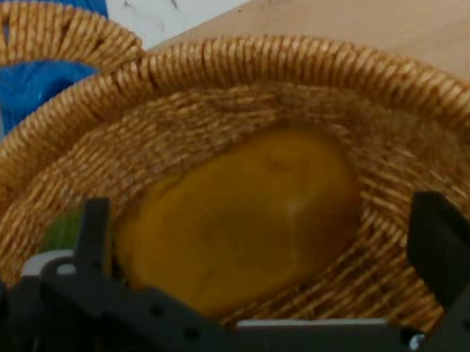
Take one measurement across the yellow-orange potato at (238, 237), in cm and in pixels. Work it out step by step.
True span ≈ 5.1 cm
Edge pixels: (202, 162), (268, 298)
Span in the image = √((268 − 202)² + (298 − 162)²) = 151 px
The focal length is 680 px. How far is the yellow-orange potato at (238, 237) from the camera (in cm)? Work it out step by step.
Distance from the camera = focal length × true span / span in the image = 680 × 5.1 / 151 = 23.0 cm
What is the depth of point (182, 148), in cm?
27.7
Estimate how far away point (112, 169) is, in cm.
27.8
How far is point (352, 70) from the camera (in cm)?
19.7
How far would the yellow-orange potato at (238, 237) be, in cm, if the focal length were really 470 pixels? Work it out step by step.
Distance from the camera = focal length × true span / span in the image = 470 × 5.1 / 151 = 15.9 cm
